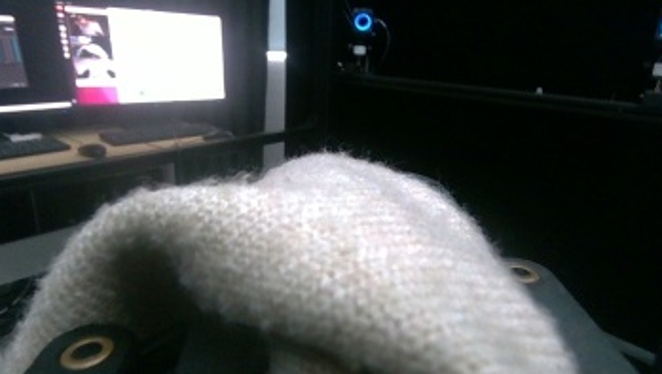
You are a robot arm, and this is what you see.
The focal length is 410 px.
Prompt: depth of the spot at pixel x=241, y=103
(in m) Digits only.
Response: 2.45

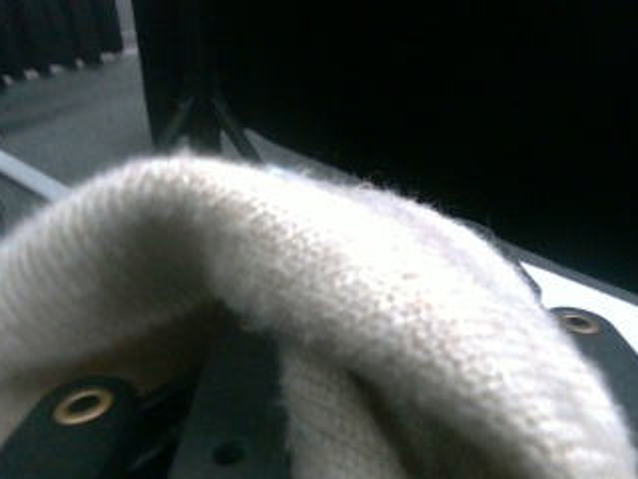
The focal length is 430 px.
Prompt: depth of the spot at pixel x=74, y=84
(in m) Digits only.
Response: 1.94

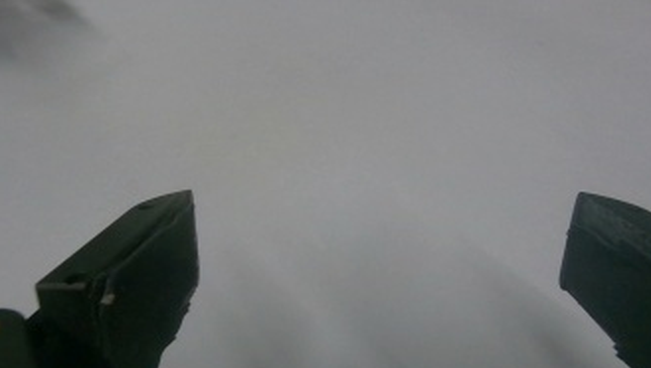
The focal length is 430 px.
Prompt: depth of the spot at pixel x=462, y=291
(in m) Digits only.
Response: 0.15

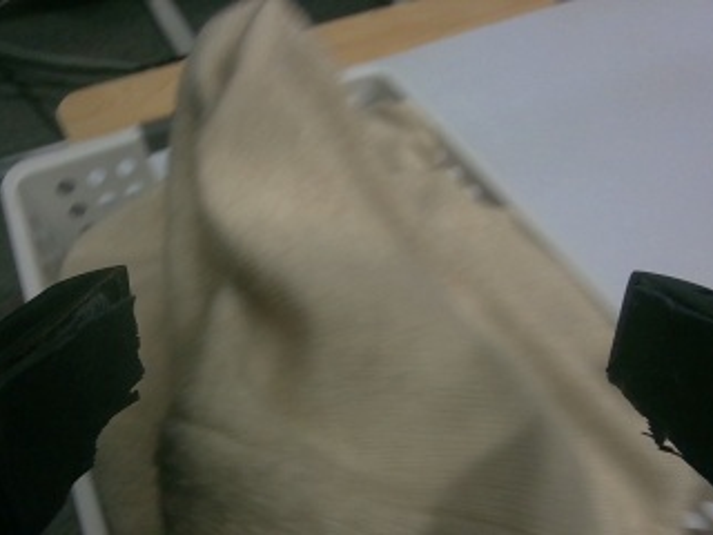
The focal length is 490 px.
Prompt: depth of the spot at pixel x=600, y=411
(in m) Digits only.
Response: 0.23

